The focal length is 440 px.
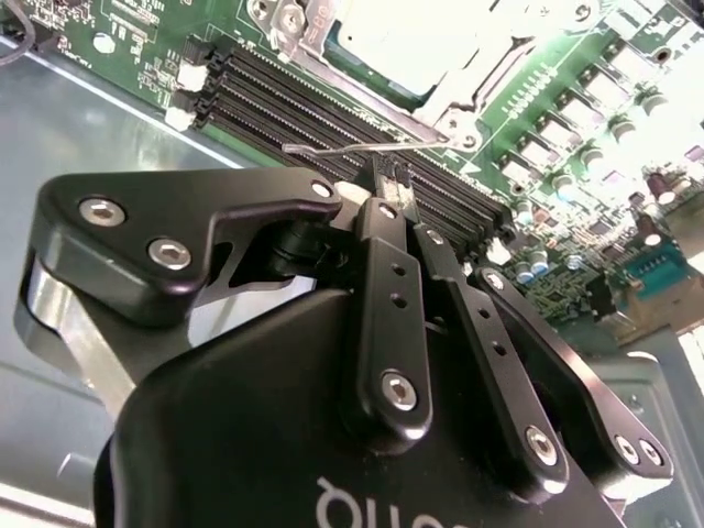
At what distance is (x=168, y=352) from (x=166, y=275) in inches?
0.51

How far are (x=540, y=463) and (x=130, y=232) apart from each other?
77 millimetres

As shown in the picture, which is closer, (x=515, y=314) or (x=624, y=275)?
(x=515, y=314)

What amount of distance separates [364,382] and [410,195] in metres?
0.096

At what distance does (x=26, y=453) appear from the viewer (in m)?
0.106

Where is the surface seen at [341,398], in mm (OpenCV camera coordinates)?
(-1, 22, 70)

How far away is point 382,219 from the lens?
0.122 m

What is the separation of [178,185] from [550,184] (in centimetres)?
15.8

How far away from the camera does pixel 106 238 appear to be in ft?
0.227

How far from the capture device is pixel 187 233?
7.9 cm

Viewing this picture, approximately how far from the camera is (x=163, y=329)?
0.247ft

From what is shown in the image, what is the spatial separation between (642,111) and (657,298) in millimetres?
91

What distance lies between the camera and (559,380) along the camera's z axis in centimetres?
10.6

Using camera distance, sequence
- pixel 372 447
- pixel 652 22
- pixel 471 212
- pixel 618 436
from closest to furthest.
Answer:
pixel 372 447
pixel 618 436
pixel 652 22
pixel 471 212

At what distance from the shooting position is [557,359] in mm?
108

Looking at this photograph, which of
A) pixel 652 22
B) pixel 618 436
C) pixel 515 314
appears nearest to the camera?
pixel 618 436

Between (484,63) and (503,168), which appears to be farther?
(503,168)

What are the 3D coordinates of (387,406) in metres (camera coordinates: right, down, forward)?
(0.006, 0.022, 0.065)

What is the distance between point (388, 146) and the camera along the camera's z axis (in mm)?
184

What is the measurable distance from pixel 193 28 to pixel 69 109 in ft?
0.198

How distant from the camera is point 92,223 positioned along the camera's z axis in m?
0.070

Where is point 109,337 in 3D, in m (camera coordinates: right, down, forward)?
(-0.038, 0.012, 0.069)

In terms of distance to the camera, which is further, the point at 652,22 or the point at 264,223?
the point at 652,22
